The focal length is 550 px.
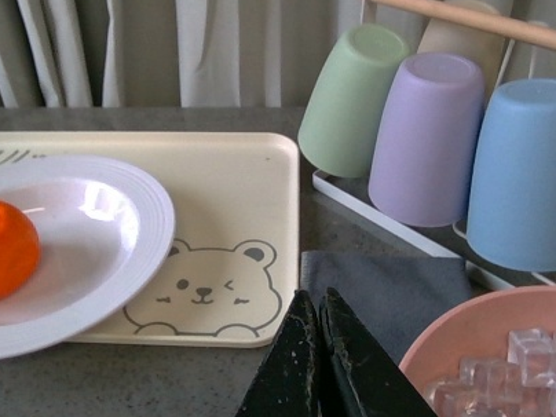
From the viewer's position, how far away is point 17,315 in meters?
0.380

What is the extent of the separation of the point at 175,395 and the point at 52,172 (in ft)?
0.813

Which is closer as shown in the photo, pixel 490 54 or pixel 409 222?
pixel 409 222

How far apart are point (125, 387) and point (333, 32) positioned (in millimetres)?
423

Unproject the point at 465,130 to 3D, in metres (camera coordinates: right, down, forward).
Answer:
(0.117, -0.049, 0.340)

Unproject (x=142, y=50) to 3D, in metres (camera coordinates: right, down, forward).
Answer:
(-0.155, -0.182, 0.618)

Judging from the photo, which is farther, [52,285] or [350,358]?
[52,285]

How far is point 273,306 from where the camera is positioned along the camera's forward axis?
39.5cm

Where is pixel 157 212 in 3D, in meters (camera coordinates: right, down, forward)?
(-0.094, 0.003, 0.431)

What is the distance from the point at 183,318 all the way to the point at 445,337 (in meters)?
0.192

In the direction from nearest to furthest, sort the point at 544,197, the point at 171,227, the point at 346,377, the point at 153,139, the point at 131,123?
1. the point at 346,377
2. the point at 544,197
3. the point at 171,227
4. the point at 153,139
5. the point at 131,123

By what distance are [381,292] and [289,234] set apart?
0.103 meters

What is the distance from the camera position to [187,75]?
0.621 meters

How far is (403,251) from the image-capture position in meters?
0.439

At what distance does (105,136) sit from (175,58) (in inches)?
5.00

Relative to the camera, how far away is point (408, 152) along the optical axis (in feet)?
1.167

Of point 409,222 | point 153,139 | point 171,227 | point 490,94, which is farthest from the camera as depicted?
point 153,139

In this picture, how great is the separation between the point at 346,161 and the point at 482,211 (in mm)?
116

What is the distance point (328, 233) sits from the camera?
1.509ft

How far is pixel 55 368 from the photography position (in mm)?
358

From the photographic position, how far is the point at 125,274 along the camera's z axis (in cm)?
37.8

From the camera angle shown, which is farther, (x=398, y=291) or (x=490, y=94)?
(x=398, y=291)

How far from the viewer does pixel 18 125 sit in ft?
2.038
